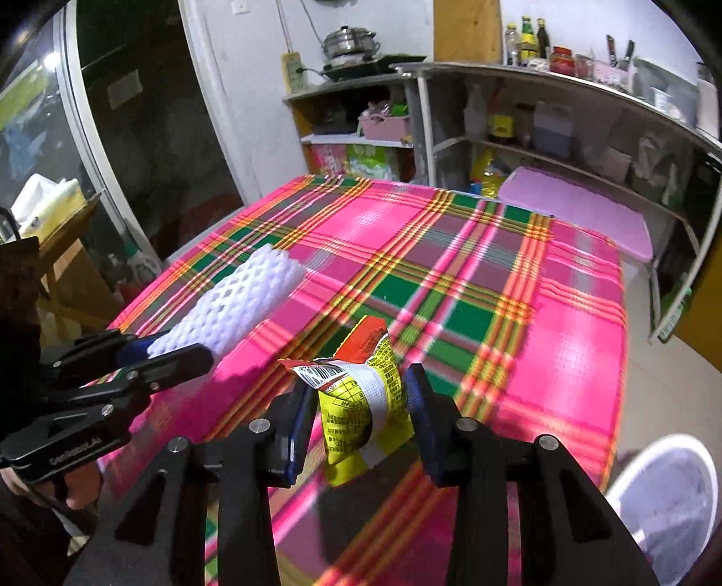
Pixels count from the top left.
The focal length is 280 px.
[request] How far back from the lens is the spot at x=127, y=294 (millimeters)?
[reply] 907 mm.
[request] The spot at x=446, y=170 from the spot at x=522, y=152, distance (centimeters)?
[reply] 34 cm.
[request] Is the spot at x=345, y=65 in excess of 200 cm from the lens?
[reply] No.
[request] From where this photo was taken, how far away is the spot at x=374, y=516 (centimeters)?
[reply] 13 cm.
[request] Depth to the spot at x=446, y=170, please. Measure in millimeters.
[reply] 1049 mm.
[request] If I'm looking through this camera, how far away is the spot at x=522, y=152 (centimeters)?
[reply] 85 cm.
